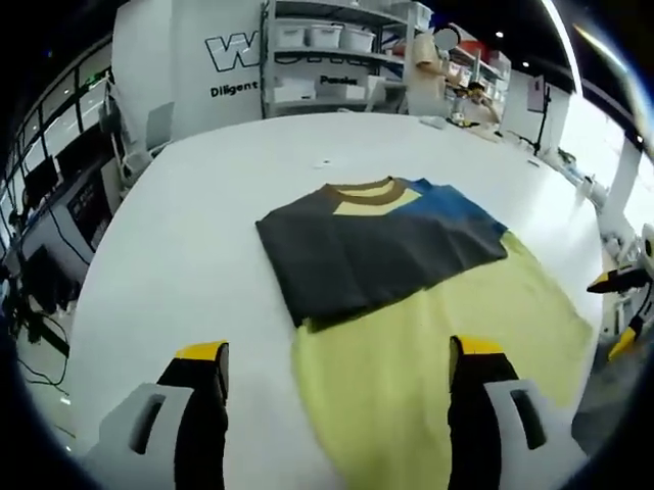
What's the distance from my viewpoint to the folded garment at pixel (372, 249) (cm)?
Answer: 22.6 cm
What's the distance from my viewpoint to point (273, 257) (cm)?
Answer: 21.8 cm
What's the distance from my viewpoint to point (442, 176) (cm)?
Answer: 39.9 cm
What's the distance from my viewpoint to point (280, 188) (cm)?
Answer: 32.9 cm
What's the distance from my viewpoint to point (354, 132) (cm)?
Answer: 60.3 cm
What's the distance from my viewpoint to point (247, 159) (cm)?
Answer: 42.5 cm
